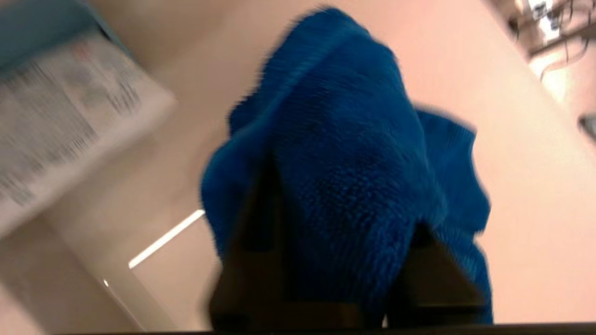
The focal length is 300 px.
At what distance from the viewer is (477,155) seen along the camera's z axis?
239mm

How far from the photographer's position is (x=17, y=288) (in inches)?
6.80

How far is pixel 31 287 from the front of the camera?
178 mm

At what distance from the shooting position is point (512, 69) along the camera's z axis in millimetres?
247

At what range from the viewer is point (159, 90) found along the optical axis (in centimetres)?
20.2

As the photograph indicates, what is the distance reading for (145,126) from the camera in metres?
0.209

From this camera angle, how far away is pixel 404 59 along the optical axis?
0.237 m

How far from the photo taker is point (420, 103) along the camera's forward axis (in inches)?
9.34

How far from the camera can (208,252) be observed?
0.212m
